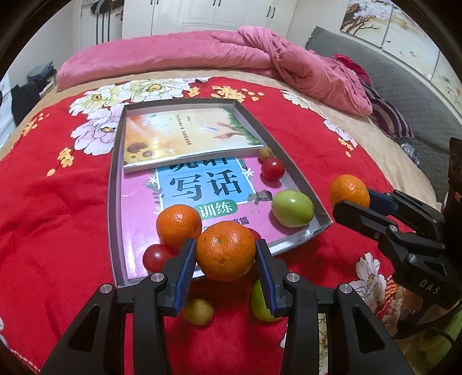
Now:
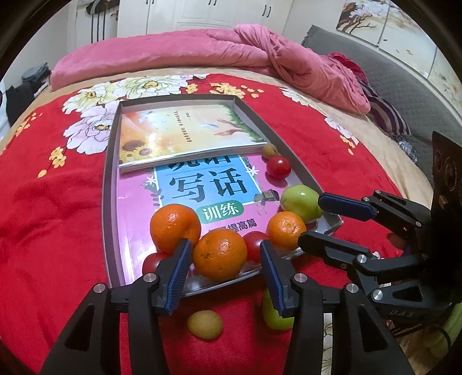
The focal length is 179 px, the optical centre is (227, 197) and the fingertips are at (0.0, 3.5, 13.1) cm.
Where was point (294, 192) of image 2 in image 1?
[284, 198]
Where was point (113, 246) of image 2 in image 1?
[117, 240]
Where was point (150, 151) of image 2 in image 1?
[152, 152]
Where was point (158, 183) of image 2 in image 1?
[159, 182]
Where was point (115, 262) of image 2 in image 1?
[118, 252]
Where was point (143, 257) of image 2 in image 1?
[144, 249]
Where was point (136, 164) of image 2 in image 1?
[139, 165]
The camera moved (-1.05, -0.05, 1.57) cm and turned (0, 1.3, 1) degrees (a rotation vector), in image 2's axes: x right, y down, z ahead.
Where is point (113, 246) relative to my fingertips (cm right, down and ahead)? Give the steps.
Match in image 1: (117, 240)
Lens distortion: too large to triangulate
Estimated depth ~ 12.1 cm
Right of the camera ~ -9.4 cm
Down from the camera ~ 4.1 cm
Offset = (right, down, depth) - fingertips = (-9.4, 4.1, 12.1) - (0.0, 3.5, 13.1) = (-9.4, 0.6, -1.0) cm
Between the fingers? no
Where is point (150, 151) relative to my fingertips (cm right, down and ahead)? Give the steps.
Match in image 1: (152, 152)
Lens distortion: small
Without the rotation = (152, 152) rotated by (0, -1.3, -1) degrees = (146, 153)
Disparity in x = 146 - 150 = -4 px, too small to triangulate
Estimated depth ~ 19.8 cm
Right of the camera ~ -9.4 cm
Down from the camera ~ -5.7 cm
Offset = (right, down, depth) - fingertips = (-9.4, -5.7, 19.8) - (0.0, 3.5, 13.1) = (-9.4, -9.2, 6.7) cm
Between the fingers? no
